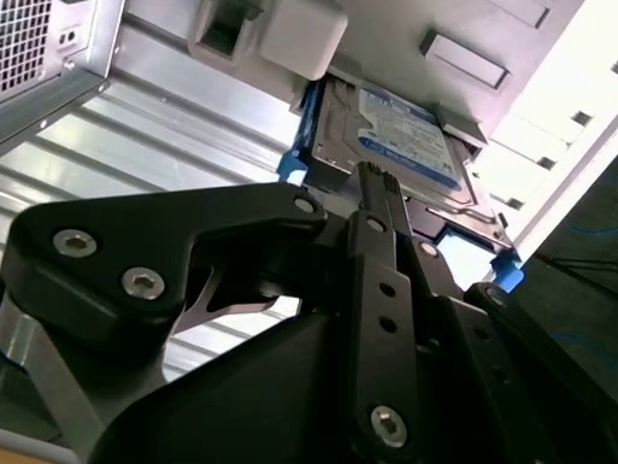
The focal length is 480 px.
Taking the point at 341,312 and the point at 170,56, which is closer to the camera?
the point at 341,312

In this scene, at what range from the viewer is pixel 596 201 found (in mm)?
1268

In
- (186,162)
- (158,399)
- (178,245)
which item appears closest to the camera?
(158,399)

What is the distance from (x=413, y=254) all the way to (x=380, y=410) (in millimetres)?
60

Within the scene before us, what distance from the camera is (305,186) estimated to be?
0.204 meters

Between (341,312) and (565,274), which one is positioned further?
(565,274)

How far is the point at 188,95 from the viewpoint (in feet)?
1.140

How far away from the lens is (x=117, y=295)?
0.072 m

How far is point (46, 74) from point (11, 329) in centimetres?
25.6

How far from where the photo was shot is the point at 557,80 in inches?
12.48

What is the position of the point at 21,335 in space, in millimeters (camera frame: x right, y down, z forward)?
(-46, 17, 79)

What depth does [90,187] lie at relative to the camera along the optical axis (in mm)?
398

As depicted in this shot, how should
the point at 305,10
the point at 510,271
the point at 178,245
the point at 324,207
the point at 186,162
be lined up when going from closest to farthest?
1. the point at 178,245
2. the point at 324,207
3. the point at 305,10
4. the point at 510,271
5. the point at 186,162

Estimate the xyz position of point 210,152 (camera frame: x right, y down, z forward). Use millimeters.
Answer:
(-76, -61, 371)

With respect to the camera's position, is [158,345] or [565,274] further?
[565,274]

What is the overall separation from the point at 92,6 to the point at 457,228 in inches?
10.33

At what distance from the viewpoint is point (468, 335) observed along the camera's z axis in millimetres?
90

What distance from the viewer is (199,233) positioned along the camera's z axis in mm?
92

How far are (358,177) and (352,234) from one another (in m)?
0.045

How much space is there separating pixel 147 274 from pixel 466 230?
161 mm

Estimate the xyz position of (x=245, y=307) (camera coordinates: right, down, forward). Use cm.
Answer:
(-1.5, 1.8, 11.3)

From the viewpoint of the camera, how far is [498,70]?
11.92 inches

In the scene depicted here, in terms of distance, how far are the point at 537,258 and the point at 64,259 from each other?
1459 millimetres
